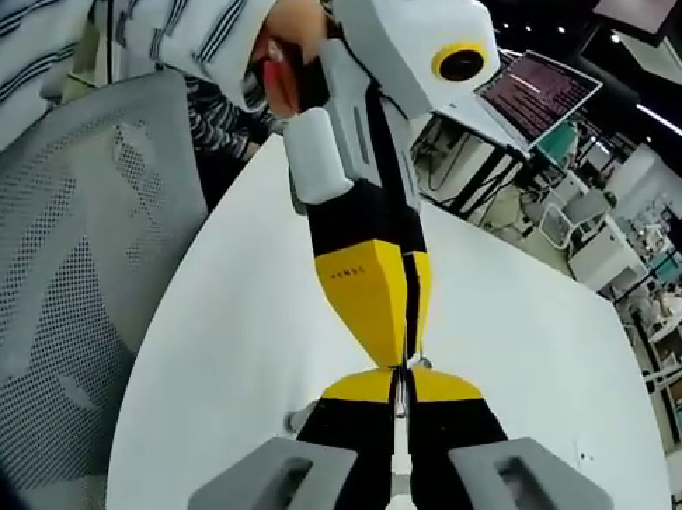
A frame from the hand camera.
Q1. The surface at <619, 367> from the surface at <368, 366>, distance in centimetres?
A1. 73.5

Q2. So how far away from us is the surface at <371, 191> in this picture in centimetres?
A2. 10.2

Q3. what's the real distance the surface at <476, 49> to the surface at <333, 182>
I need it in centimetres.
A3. 9.1

